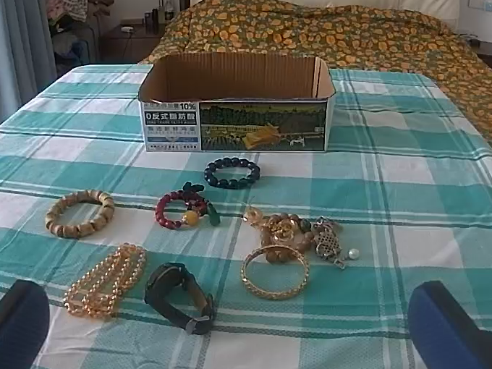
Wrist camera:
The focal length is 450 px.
Question: Does the right side of the frame lie nearer to the black wristwatch than the left side does?
[A] yes
[B] no
Answer: [B] no

Question: Stitching this image onto the right end of a panorama, would the black wristwatch sit nearer the stitch line than the far edge?
[A] no
[B] yes
Answer: [B] yes

